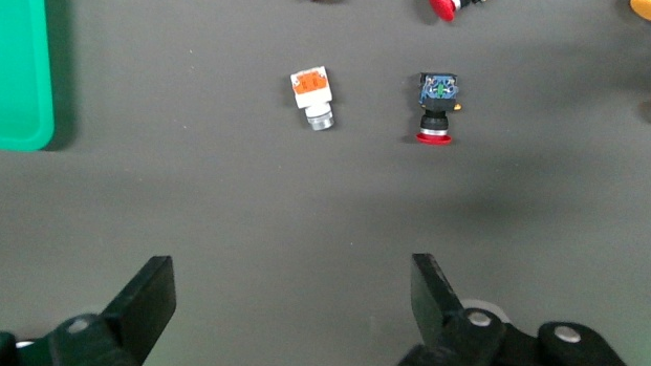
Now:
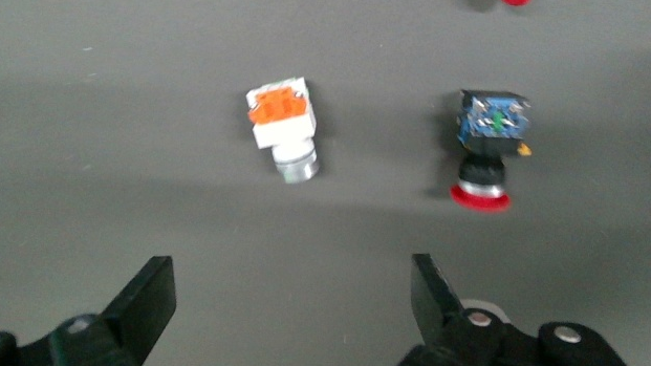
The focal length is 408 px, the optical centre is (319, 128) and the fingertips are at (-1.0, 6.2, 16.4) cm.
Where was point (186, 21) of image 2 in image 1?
[252, 33]
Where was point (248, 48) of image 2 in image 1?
[290, 49]
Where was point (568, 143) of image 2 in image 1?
[486, 103]
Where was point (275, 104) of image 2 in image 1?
[308, 81]
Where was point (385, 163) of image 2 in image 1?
[374, 119]
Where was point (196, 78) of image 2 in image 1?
[258, 67]
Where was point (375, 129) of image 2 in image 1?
[368, 98]
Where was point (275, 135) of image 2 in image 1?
[308, 100]
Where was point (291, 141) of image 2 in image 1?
[318, 103]
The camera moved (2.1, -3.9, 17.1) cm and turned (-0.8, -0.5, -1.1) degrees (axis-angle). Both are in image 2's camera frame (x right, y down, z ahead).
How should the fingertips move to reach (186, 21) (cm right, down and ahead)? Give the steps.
In image 1: (252, 33)
Lens distortion: small
Without the rotation = (252, 33) rotated by (0.8, 0.5, 1.1) degrees = (257, 26)
Shift in x = 257 − 186 = 71 px
Pixels from centre = 257 − 319 = -62 px
Depth = (focal length × move right − pixels from centre × move ahead) / shift = (408 × 2.1 − (-62) × 17.1) / 71 = (856.8 − (-1060.2)) / 71 = 1917 / 71 = 27.0 cm
Right of the camera = (x − centre x) × depth / focal length = (186 − 319) × 27.0 / 408 = -8.8 cm
Down from the camera = (y − centre y) × depth / focal length = (21 − 128) × 27.0 / 408 = -7.1 cm
Offset = (right, down, depth) − fingertips = (-8.8, -7.1, 27.0) − (-1.0, 6.2, 16.4) = (-7.8, -13.3, 10.6) cm
Between the fingers? no
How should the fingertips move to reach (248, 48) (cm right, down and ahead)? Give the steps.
In image 1: (290, 49)
Lens distortion: small
Without the rotation = (290, 49) rotated by (0.8, 0.5, 1.1) degrees = (295, 43)
Shift in x = 295 − 248 = 47 px
Pixels from centre = 295 − 319 = -24 px
Depth = (focal length × move right − pixels from centre × move ahead) / shift = (408 × 2.1 − (-24) × 17.1) / 47 = (856.8 − (-410.4)) / 47 = 1267.2 / 47 = 27.0 cm
Right of the camera = (x − centre x) × depth / focal length = (248 − 319) × 27.0 / 408 = -4.7 cm
Down from the camera = (y − centre y) × depth / focal length = (48 − 128) × 27.0 / 408 = -5.3 cm
Offset = (right, down, depth) − fingertips = (-4.7, -5.3, 27.0) − (-1.0, 6.2, 16.4) = (-3.7, -11.5, 10.6) cm
Between the fingers? no
